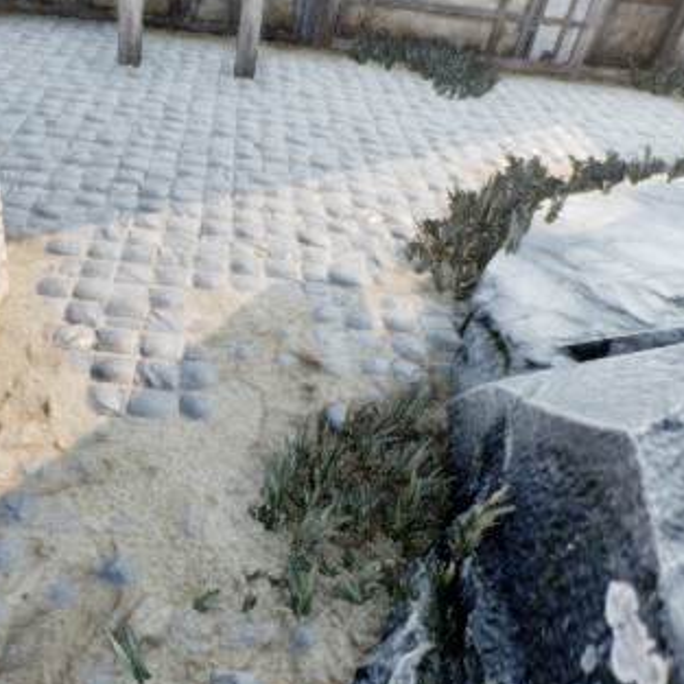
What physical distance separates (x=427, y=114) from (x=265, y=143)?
7.68 feet

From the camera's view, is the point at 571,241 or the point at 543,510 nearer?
the point at 543,510

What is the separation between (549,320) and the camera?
4.09m

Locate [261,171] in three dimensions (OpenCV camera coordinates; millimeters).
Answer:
(-758, -1526, 6185)

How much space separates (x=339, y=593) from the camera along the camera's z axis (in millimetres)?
2966

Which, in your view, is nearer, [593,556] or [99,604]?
[593,556]

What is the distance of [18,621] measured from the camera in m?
2.50

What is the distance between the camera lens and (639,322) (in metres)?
4.19

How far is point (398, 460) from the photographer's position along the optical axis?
11.4 ft

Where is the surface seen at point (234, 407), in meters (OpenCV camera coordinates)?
(-0.59, 0.35, 3.70)

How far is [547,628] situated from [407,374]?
1941mm

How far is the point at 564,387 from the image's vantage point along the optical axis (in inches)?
123

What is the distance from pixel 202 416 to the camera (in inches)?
142

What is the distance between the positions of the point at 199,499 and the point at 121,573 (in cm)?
52

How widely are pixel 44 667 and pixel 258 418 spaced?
1.62 m

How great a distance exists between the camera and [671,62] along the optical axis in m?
10.7

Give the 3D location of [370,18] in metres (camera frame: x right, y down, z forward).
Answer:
(0.32, -4.47, 9.78)

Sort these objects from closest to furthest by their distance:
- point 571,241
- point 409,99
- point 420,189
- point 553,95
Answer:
point 571,241 < point 420,189 < point 409,99 < point 553,95

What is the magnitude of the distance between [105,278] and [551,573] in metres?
3.14

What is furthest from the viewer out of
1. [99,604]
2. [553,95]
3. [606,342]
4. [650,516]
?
[553,95]

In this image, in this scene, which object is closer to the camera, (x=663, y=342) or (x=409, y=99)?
(x=663, y=342)

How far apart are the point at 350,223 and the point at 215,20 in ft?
18.0

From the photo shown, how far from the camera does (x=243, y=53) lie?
8.03 m
